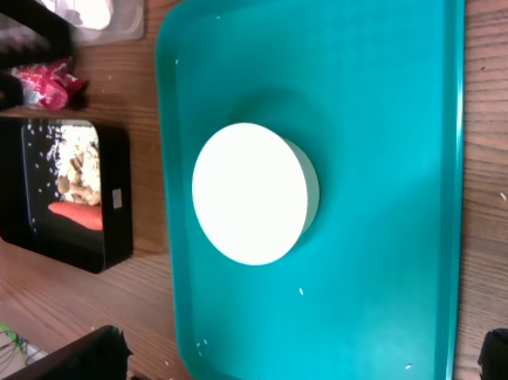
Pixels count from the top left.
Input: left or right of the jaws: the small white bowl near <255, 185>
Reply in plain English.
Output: The small white bowl near <255, 185> lies to the gripper's left.
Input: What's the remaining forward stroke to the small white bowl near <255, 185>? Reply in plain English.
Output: Projected onto the approach axis, the distance from the fingertips to the small white bowl near <255, 185> comes to 22.3 centimeters.
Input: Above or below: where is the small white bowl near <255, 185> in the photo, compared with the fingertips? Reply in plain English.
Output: In the photo, the small white bowl near <255, 185> is above the fingertips.
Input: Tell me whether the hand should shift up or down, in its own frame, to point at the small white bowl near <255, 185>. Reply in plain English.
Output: In the tool frame, the vertical direction toward the small white bowl near <255, 185> is down.
